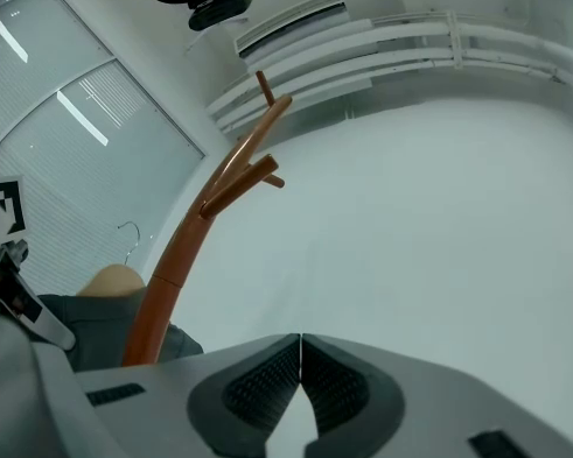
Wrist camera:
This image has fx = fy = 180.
<question>Could you estimate how far the coat rack at (189, 245) is from the camera?</question>
<answer>approx. 153 mm</answer>
<question>Is the spot at pixel (253, 300) at a shallower depth than the spot at pixel (197, 232)?</question>
<answer>no</answer>
<question>How far is it from the spot at pixel (197, 232) over to the coat rack at (189, 245)?</question>
<answer>approx. 15 mm</answer>
<question>Work out how far the spot at pixel (175, 337) is from the camera's viewpoint.</question>
<answer>approx. 268 mm</answer>
